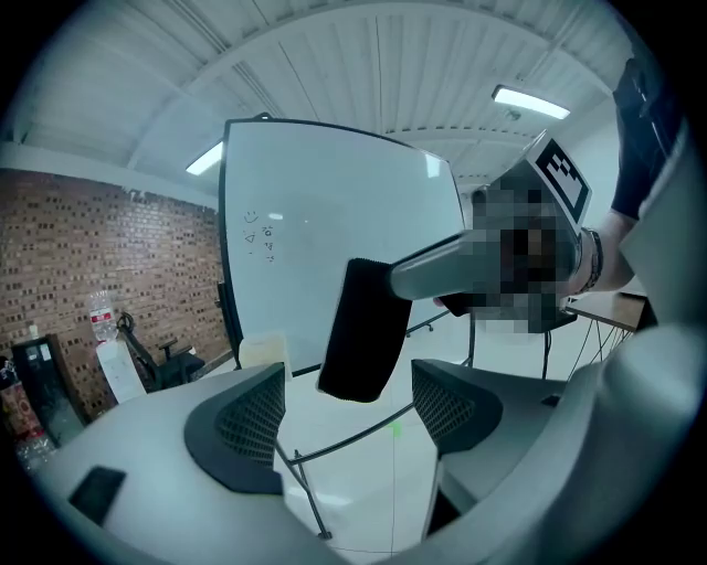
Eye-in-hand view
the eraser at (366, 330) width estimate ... 5.7 centimeters
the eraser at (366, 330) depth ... 12.3 centimeters
